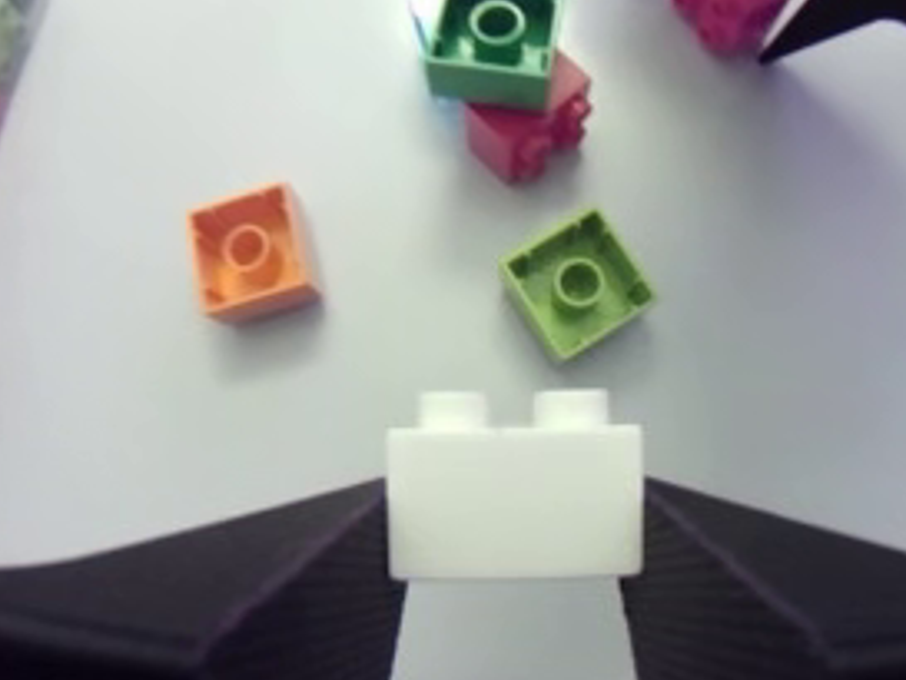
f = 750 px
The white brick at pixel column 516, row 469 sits 0.10 m from the camera.
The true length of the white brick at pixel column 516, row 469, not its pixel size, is 0.03 m.
